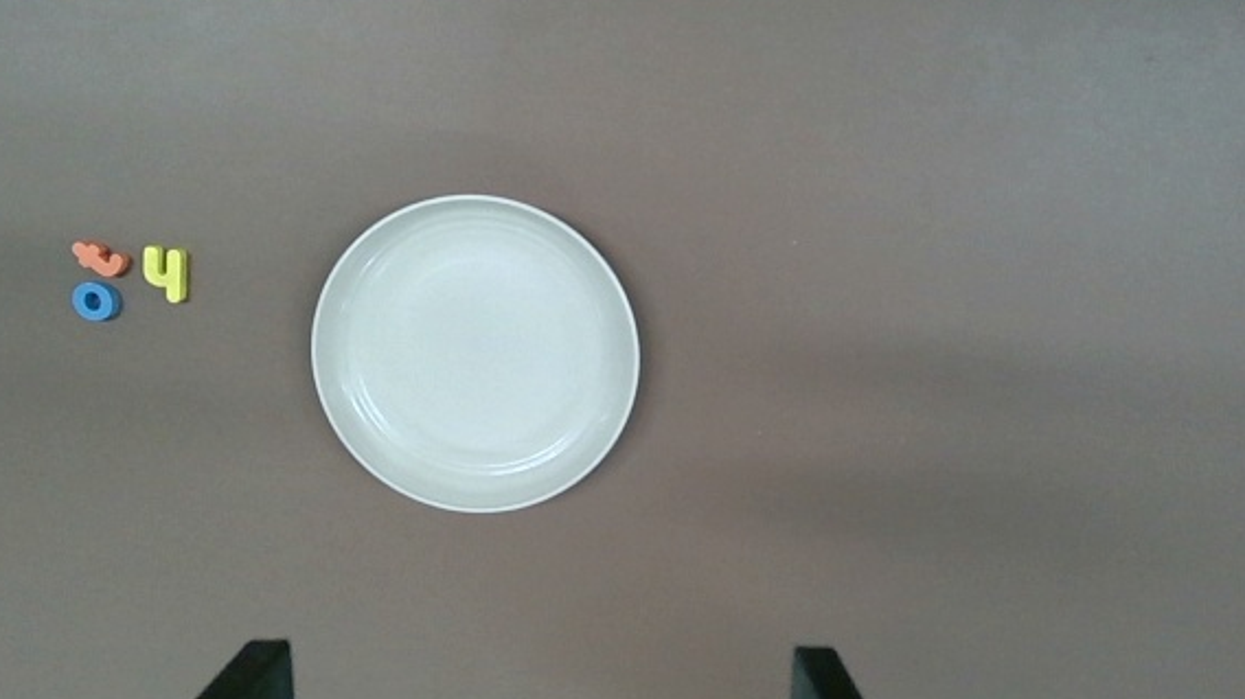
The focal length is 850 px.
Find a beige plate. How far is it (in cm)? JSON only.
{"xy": [474, 356], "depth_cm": 53.4}
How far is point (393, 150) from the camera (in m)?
0.51
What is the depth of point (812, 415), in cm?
54.4
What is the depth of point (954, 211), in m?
0.51
